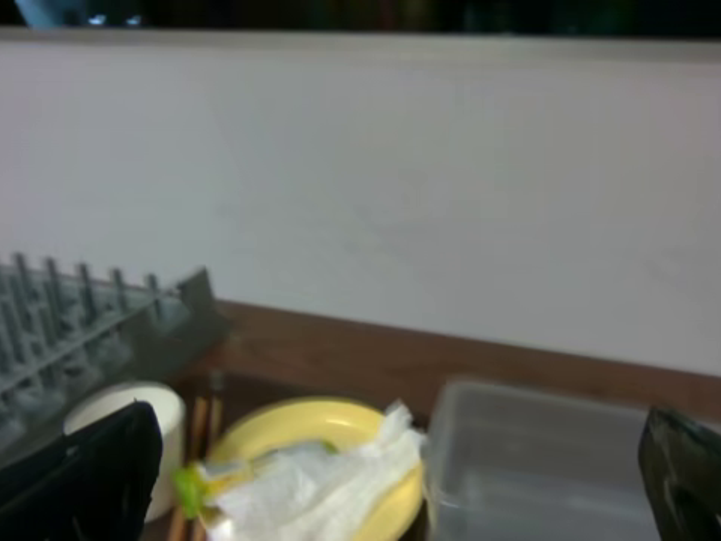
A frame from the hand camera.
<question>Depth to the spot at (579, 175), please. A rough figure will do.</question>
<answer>About 55 centimetres.</answer>
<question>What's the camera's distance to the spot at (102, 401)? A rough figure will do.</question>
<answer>Around 40 centimetres.</answer>
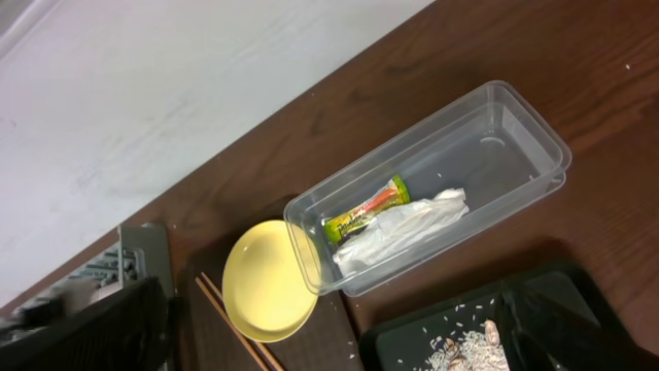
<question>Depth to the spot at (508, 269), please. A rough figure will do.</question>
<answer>About 40 centimetres.</answer>
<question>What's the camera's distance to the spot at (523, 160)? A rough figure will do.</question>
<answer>Around 43 centimetres.</answer>
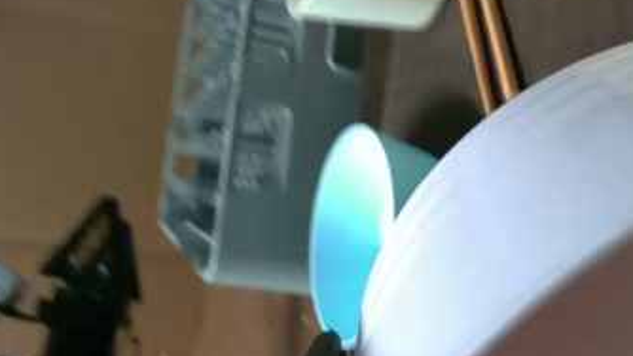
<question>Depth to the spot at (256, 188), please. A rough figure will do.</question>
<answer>About 44 centimetres.</answer>
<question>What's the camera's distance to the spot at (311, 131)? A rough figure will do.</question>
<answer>Around 45 centimetres.</answer>
